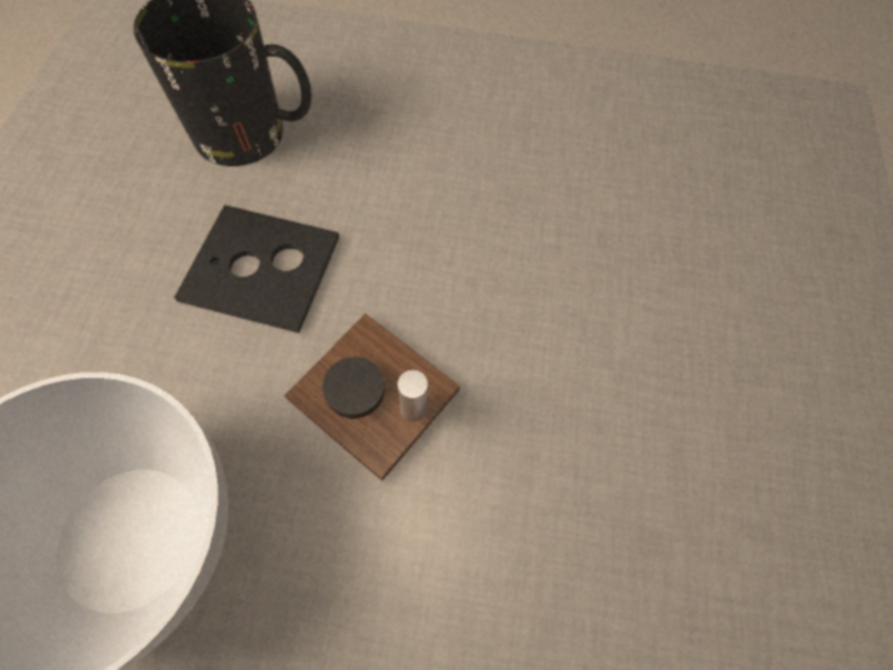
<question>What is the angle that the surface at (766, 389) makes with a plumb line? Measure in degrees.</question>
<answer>90</answer>
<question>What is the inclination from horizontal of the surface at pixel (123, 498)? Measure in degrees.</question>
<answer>0</answer>
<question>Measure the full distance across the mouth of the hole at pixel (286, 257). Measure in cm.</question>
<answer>2.8</answer>
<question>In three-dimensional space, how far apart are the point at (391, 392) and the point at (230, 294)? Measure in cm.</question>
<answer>16.6</answer>
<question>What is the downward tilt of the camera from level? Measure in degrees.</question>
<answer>65</answer>
